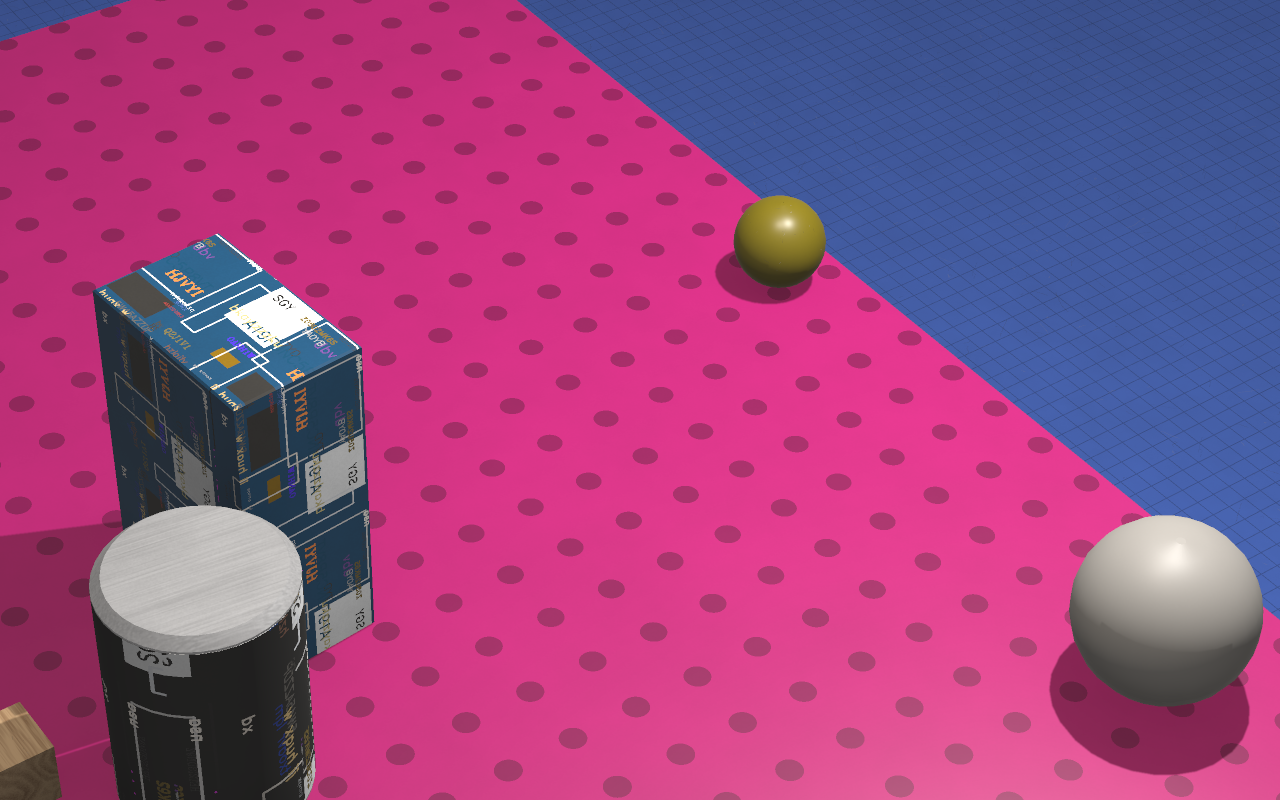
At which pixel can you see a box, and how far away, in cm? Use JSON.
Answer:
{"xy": [242, 416], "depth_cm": 96.0}

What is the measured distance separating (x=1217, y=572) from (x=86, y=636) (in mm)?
442

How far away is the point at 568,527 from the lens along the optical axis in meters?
1.123

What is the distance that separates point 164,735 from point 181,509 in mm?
81

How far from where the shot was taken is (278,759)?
0.966 meters

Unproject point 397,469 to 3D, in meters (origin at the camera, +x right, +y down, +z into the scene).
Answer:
(-0.104, 0.030, 1.148)

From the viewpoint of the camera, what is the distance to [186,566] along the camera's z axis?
0.940 metres

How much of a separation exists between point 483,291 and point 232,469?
288 millimetres

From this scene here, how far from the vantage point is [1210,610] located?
1008 millimetres

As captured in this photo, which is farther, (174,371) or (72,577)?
(72,577)

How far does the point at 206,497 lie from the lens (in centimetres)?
100.6

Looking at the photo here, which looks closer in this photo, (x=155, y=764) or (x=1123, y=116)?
(x=155, y=764)

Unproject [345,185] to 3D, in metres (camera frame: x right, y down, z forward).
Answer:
(-0.143, -0.104, 1.306)

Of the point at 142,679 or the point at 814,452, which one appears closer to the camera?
the point at 142,679

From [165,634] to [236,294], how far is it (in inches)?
5.92

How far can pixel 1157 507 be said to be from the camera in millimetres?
2070

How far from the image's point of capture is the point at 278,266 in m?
1.254

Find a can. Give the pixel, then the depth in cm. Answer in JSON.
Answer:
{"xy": [204, 658], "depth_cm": 91.6}

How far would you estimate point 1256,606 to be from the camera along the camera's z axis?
102.3 cm
